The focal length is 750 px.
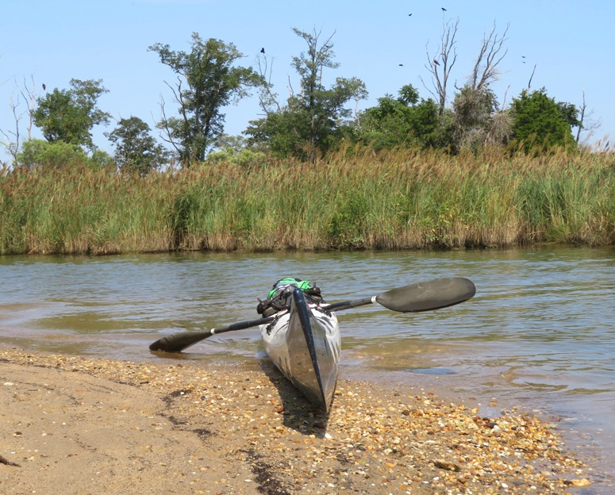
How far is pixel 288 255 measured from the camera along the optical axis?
51.8 feet

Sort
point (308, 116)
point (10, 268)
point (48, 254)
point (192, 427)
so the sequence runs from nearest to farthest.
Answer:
point (192, 427)
point (10, 268)
point (48, 254)
point (308, 116)

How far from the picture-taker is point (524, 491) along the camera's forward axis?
3.73m

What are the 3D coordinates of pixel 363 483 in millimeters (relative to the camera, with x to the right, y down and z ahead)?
(282, 1181, 3768)

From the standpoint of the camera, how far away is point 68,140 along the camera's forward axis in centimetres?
4912

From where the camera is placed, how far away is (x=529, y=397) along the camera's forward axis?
540 cm

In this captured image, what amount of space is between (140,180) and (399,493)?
15.1 m

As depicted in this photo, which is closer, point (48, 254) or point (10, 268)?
point (10, 268)

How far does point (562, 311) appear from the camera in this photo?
8.84 meters

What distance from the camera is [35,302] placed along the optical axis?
1048cm

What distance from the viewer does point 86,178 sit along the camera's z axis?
58.1 feet

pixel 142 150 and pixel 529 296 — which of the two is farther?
pixel 142 150

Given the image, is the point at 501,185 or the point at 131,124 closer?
the point at 501,185

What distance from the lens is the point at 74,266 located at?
14867 mm

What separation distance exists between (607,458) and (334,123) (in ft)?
123

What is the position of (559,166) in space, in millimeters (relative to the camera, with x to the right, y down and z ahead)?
(5578, -1786, 16703)

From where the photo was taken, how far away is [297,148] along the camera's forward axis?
3959 cm

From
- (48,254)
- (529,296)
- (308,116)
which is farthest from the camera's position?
(308,116)

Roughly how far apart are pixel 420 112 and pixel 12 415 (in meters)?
35.0

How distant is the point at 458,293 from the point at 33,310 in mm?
5789

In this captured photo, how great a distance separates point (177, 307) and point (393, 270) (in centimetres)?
412

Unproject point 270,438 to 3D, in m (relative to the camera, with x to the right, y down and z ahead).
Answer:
(-0.22, 1.12, 4.42)

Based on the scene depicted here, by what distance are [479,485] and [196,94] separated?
138ft
